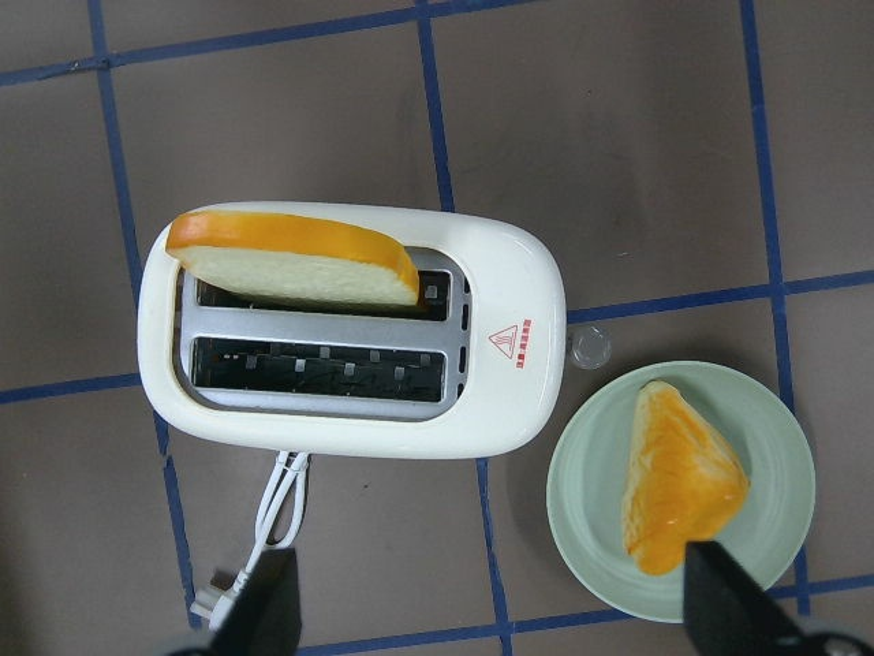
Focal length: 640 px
**Where's the toaster at pixel (451, 376) relative to you, gripper frame, all three ways? Roughly is fine. Spell it out.**
Left: one centimetre, up: one centimetre, forward: seventeen centimetres.

